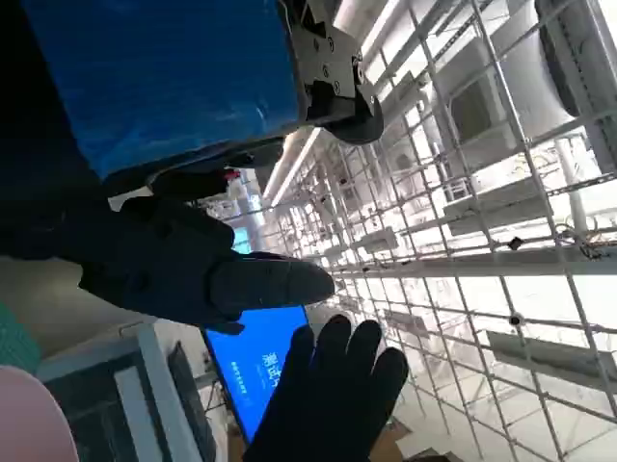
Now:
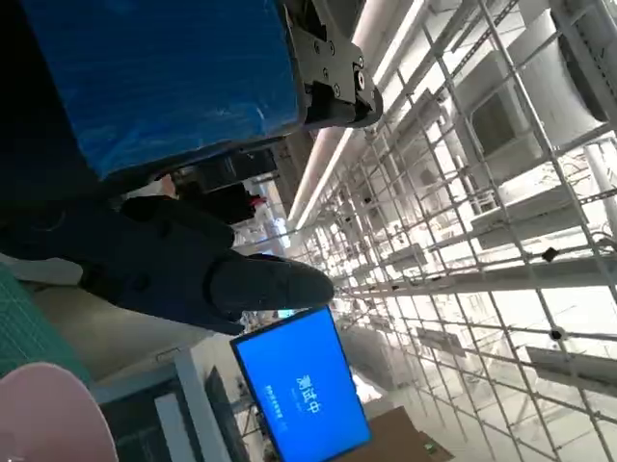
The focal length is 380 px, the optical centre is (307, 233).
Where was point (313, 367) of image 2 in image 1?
[281, 346]
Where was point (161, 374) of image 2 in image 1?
[121, 349]
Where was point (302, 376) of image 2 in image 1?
[268, 353]
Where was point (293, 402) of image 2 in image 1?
[258, 378]
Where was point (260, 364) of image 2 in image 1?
[226, 340]
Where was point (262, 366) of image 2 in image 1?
[228, 342]
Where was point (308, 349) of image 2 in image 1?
[276, 327]
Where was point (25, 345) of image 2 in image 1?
out of view
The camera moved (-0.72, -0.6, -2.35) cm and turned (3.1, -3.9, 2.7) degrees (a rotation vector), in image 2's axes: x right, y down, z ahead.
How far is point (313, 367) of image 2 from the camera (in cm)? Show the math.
Same point in image 1: (281, 346)
Lens distortion: small
Without the rotation = (281, 346) rotated by (-3.1, 3.9, -2.7) degrees = (313, 369)
Shift in y = 369 − 367 = 2 px, too small to triangulate
Depth ≈ 128.3 cm
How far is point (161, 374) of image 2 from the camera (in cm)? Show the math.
Same point in image 1: (121, 349)
Lens distortion: small
Without the rotation = (121, 349) rotated by (-3.1, 3.9, -2.7) degrees = (155, 376)
Shift in x = 155 − 161 = -6 px, too small to triangulate
Depth ≈ 107.3 cm
